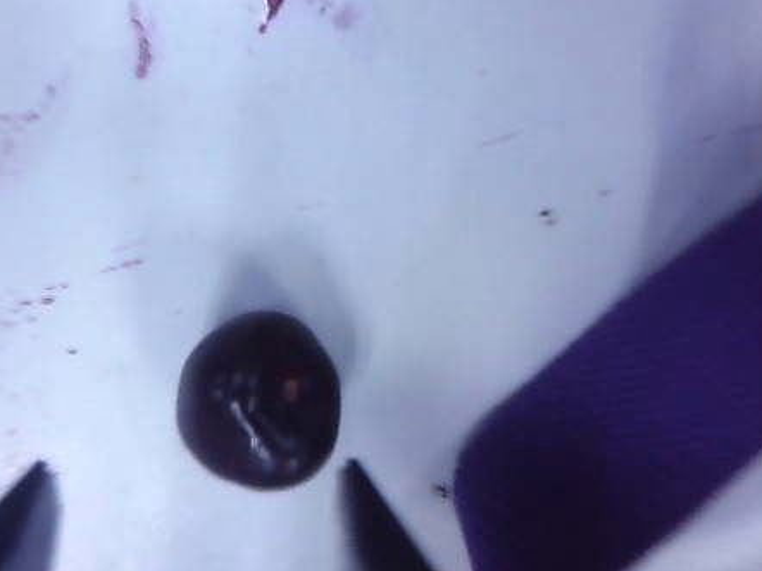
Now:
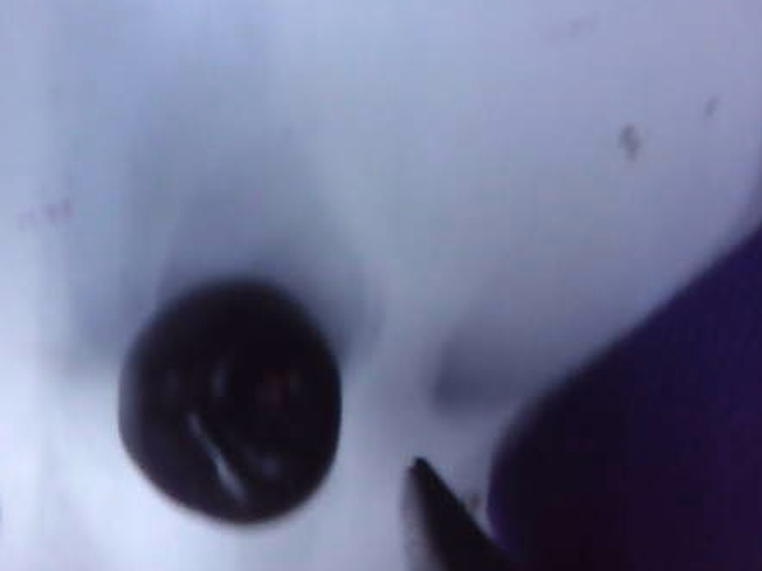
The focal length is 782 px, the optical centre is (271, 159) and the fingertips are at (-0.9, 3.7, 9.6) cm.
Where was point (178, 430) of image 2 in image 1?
[223, 417]
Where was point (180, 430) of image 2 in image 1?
[224, 417]
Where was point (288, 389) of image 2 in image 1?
[302, 390]
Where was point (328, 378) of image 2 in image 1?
[331, 384]
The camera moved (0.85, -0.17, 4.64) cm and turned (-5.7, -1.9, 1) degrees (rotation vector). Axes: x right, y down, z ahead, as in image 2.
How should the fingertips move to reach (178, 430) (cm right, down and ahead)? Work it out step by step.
In image 1: (223, 417)
Lens distortion: small
With the camera's turn undone = (223, 417) rotated by (5.7, 1.9, -1) degrees = (254, 333)
Shift in y = 333 - 430 = -97 px
Pixels from centre = 333 - 159 = 174 px
Depth = (focal length × move down - pixels from centre × move ahead) / shift = (782 × (-0.17) - 174 × 4.64) / (-97) = (-132.94 - 807.36) / (-97) = -940.3 / (-97) = 9.7 cm
Right of the camera = (x - centre x) × depth / focal length = (178 - 271) × 9.7 / 782 = -1.2 cm
Down from the camera = (y - centre y) × depth / focal length = (430 - 159) × 9.7 / 782 = 3.4 cm
Offset = (right, down, depth) - fingertips = (-1.2, 3.4, 9.7) - (-0.9, 3.7, 9.6) = (-0.3, -0.3, 0.1) cm
Between the fingers? yes
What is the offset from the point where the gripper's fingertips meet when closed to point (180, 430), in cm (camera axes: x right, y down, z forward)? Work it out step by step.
In image 1: (224, 417)
Lens distortion: small
With the camera's turn undone = (224, 417) rotated by (5.7, 1.9, -1) degrees = (255, 333)
Shift in y = 333 - 430 = -97 px
Pixels from centre = 333 - 159 = 174 px
Depth = (focal length × move down - pixels from centre × move ahead) / shift = (782 × (-0.17) - 174 × 4.64) / (-97) = (-132.94 - 807.36) / (-97) = -940.3 / (-97) = 9.7 cm
Right of the camera = (x - centre x) × depth / focal length = (180 - 271) × 9.7 / 782 = -1.1 cm
Down from the camera = (y - centre y) × depth / focal length = (430 - 159) × 9.7 / 782 = 3.4 cm
Offset = (right, down, depth) - fingertips = (-1.1, 3.4, 9.7) - (-0.9, 3.7, 9.6) = (-0.2, -0.3, 0.1) cm
Between the fingers? yes
